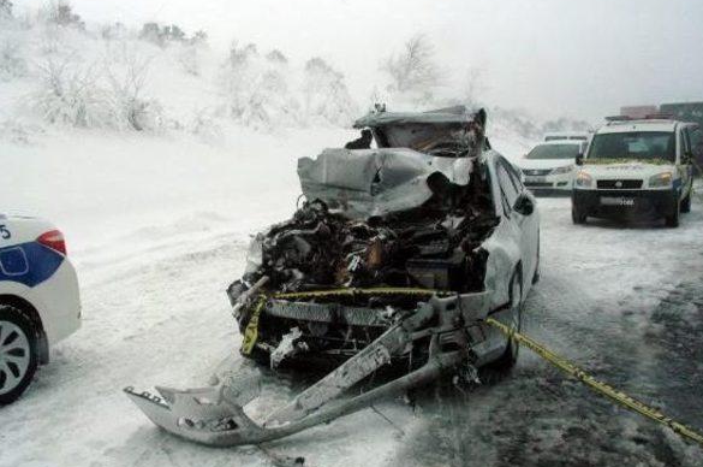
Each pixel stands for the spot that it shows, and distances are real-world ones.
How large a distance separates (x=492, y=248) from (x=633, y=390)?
1415 mm

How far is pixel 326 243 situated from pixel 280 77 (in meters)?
25.0

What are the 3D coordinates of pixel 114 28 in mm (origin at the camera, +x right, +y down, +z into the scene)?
(-10745, -9298, 27351)

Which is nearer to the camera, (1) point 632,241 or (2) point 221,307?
(2) point 221,307

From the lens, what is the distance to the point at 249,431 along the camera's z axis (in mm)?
3494

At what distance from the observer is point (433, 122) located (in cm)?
661

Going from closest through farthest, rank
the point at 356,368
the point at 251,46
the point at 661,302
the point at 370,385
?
the point at 356,368 → the point at 370,385 → the point at 661,302 → the point at 251,46

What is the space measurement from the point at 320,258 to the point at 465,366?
53.8 inches

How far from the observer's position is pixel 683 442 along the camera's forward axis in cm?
360

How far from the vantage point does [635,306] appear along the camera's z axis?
6.29 m

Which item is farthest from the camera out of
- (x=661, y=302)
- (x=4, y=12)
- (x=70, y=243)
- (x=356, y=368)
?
(x=4, y=12)

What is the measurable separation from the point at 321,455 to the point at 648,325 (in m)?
3.70

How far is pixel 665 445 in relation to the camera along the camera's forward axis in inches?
140

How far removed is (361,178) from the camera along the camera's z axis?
568 cm

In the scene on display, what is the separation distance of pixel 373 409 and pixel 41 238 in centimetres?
280

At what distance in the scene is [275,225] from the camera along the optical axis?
515 centimetres

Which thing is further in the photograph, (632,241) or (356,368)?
(632,241)

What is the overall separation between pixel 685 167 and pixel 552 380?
9.10 meters

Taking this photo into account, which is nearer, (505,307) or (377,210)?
(505,307)

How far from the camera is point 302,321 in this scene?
4317 mm

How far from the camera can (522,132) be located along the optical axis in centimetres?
4256

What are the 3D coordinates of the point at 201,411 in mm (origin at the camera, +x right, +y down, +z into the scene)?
(-898, 1059, 3593)

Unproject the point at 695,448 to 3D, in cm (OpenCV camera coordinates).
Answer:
(200, 125, 353)
